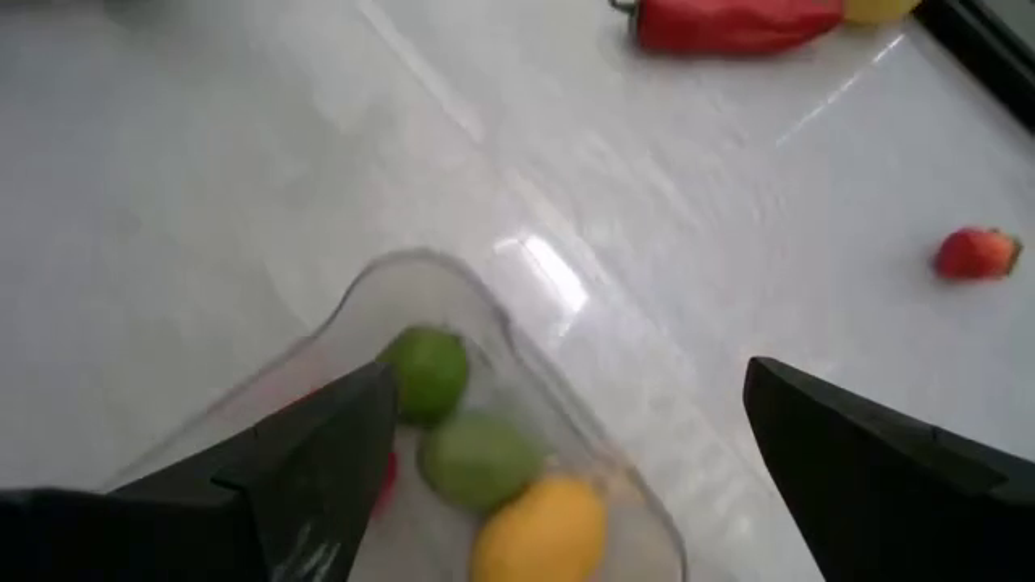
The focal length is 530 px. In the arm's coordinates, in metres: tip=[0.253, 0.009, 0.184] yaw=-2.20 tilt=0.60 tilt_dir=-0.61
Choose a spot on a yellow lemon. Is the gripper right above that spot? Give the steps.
Yellow lemon: pixel (542, 531)
Going straight down, the gripper lands at: (548, 411)
Gap right in the image ≈ -0.005 m
Gap up in the image ≈ -0.053 m
Image right, in the arm's axes = (cos(yaw), sin(yaw)) = (cos(-2.20), sin(-2.20)) = (-0.589, -0.808)
Image up, in the arm's axes = (-sin(yaw), cos(yaw)) = (0.808, -0.589)
Move = gap right × image right + gap up × image up = -0.005 × (-0.589, -0.808) + (-0.053) × (0.808, -0.589) = (-0.040, 0.035) m
Goal = tip + move = (0.253, 0.009) + (-0.040, 0.035) = (0.213, 0.044) m
Length of the move = √((-0.040)² + 0.035²) = 0.053 m
Lined up (within 0.02 m)? 0.053 ≥ 0.02, so no
